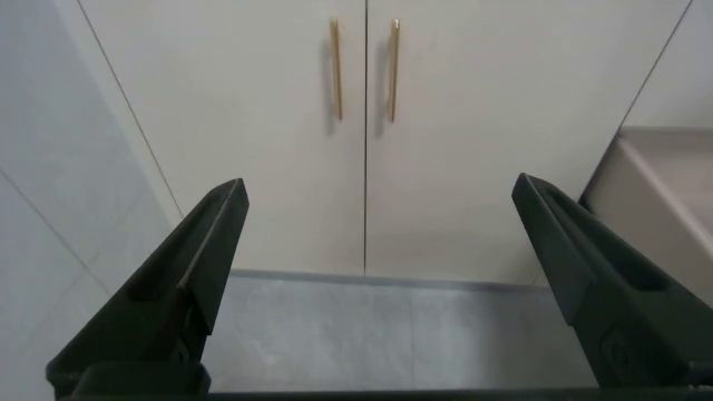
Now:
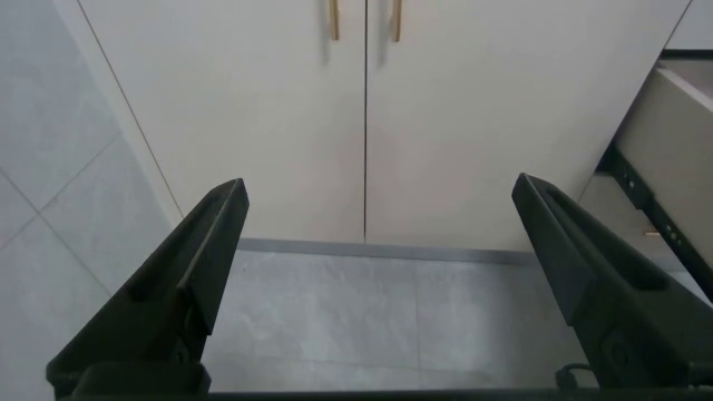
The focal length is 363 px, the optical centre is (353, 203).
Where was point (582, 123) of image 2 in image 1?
[557, 181]
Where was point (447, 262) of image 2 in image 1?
[440, 290]
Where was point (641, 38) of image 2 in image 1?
[603, 117]
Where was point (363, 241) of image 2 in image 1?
[363, 273]
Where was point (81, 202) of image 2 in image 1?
[116, 251]
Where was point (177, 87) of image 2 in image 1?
[199, 149]
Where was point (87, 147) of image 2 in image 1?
[120, 202]
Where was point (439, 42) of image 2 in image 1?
[430, 118]
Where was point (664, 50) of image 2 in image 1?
[624, 122]
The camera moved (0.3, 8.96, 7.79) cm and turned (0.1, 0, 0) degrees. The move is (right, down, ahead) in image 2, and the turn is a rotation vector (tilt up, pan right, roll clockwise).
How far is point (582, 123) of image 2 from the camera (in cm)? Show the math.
Same point in image 1: (557, 181)
Lens distortion: small
Without the rotation = (557, 181) rotated by (-0.1, 0, 0) degrees = (557, 182)
Shift in y = 182 − 123 = 59 px
Pixels from centre = 182 − 203 = -21 px
Depth = (focal length × move down − pixels from centre × move ahead) ÷ shift = (363 × 8.96 − (-21) × 7.79) ÷ 59 = (3252.48 − (-163.59)) ÷ 59 = 3416.07 ÷ 59 = 57.9 cm
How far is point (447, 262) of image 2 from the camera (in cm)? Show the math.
Same point in image 1: (440, 290)
Lens distortion: small
Without the rotation = (440, 290) rotated by (-0.1, 0, 0) degrees = (440, 291)
Shift in y = 291 − 262 = 29 px
Pixels from centre = 291 − 203 = 88 px
Depth = (focal length × move down − pixels from centre × move ahead) ÷ shift = (363 × 8.96 − 88 × 7.79) ÷ 29 = (3252.48 − 685.52) ÷ 29 = 2566.96 ÷ 29 = 88.5 cm
